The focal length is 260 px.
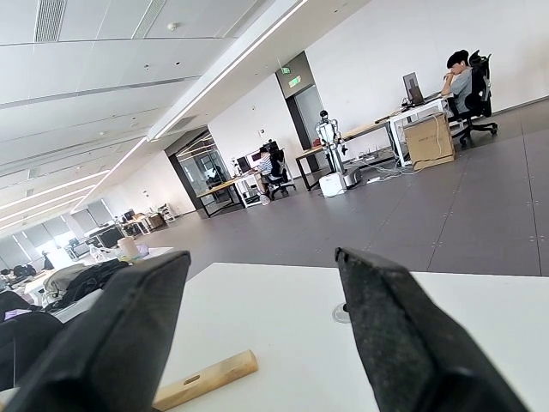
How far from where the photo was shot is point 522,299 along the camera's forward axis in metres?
0.293

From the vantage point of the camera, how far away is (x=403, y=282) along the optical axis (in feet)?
0.219

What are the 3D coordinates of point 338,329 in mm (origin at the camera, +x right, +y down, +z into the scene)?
(103, 149, 389)

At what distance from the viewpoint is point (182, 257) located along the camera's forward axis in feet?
0.303

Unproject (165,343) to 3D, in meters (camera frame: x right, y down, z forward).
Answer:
(-0.032, 0.034, 0.079)

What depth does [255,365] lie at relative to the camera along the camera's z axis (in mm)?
393

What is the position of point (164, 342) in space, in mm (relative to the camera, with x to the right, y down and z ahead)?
(-31, 34, 78)

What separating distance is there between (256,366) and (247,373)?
17 mm

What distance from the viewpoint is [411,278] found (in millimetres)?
68

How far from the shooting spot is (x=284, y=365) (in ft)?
1.237

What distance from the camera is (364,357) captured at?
0.267 feet

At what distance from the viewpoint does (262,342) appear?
44.1 centimetres

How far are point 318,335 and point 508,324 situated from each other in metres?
0.226

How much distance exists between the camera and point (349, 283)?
0.090m

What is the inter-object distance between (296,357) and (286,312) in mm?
111

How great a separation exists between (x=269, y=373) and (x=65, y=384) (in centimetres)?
37.3
